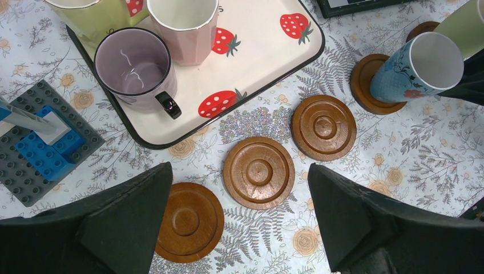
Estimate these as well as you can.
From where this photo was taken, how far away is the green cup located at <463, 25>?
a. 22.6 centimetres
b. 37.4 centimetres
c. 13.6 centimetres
b. 37.4 centimetres

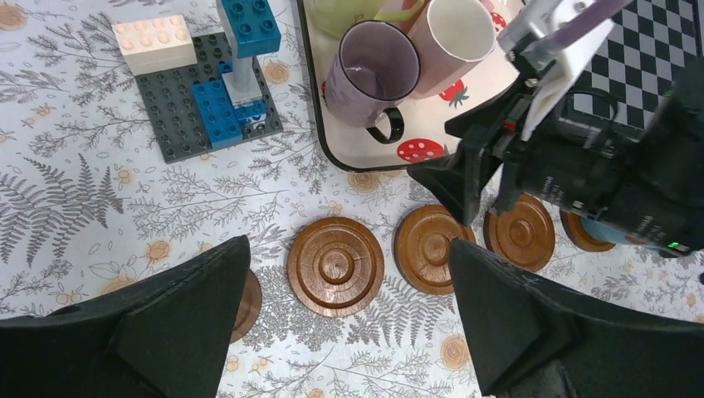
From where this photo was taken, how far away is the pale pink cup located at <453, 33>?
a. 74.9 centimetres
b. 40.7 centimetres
b. 40.7 centimetres

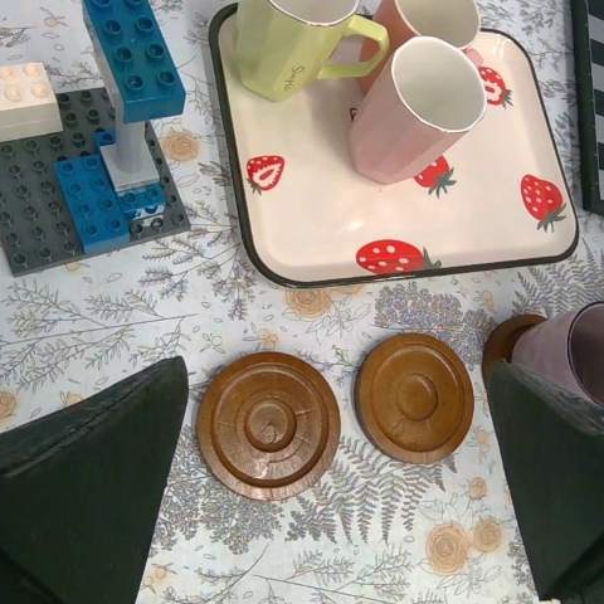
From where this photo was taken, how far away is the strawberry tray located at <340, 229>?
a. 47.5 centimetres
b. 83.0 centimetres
a. 47.5 centimetres

